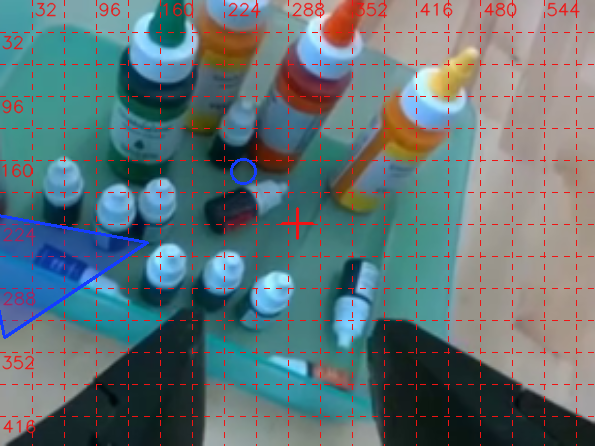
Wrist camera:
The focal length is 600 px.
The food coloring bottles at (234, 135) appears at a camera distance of 0.315 m.
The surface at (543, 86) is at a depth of 0.471 m.
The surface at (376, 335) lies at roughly 0.102 m from the camera.
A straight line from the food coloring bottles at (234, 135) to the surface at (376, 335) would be 0.227 m long.
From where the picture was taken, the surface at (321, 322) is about 0.316 m away.
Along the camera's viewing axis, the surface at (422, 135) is 0.292 m out.
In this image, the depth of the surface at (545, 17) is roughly 0.512 m.
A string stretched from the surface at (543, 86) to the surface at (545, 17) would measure 0.079 m.
